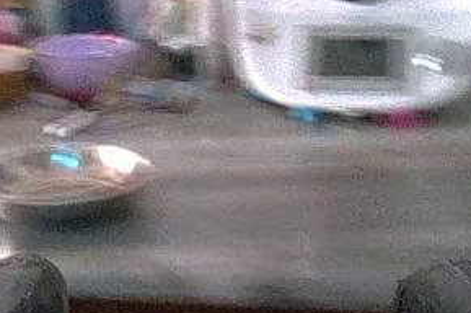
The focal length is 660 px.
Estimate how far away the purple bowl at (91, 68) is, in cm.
86.5
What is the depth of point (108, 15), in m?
0.957
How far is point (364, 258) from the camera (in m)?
0.402
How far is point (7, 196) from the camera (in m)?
0.508
